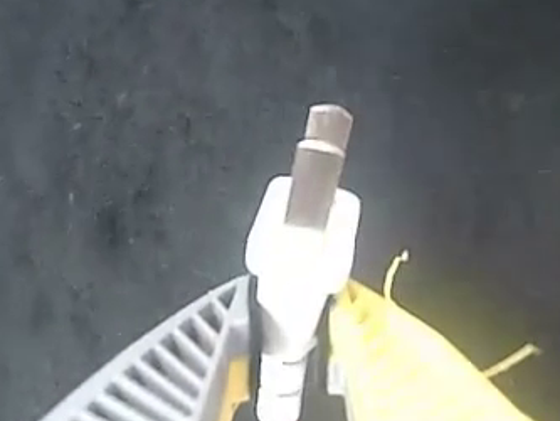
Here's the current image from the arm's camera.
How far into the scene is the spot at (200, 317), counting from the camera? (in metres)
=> ~0.114m.
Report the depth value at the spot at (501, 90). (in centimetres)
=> ~17.7cm.
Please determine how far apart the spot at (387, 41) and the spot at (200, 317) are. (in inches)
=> ~3.6in.
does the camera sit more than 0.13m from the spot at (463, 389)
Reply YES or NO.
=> NO.
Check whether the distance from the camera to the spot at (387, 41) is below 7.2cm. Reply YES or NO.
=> NO.
